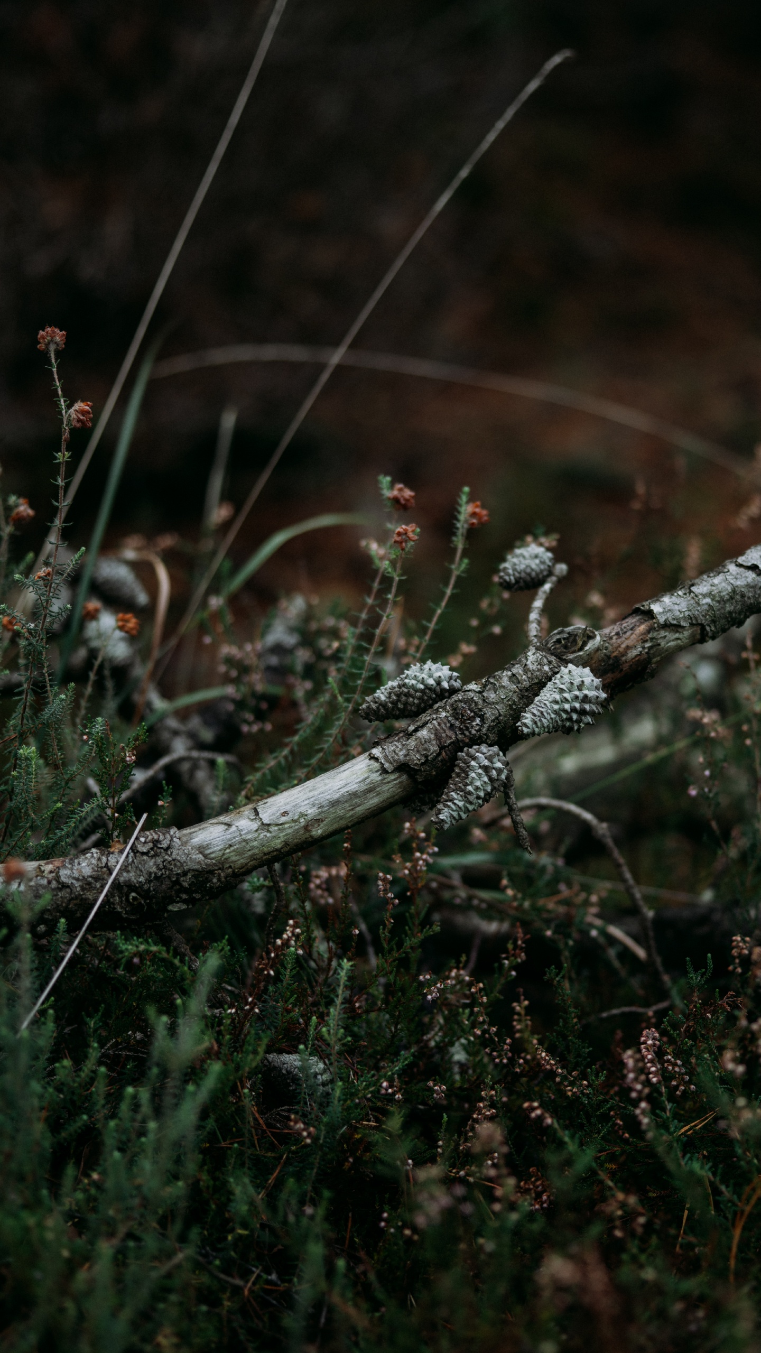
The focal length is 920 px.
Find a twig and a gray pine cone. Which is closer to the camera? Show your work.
Twig: pixel (360, 321), depth: about 48.3 cm
Gray pine cone: pixel (412, 692), depth: about 35.0 cm
Depths: 35.0 < 48.3
Closer to the camera: gray pine cone
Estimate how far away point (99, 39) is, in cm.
71.0
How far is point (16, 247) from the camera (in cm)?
70.3
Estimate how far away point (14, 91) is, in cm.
69.3
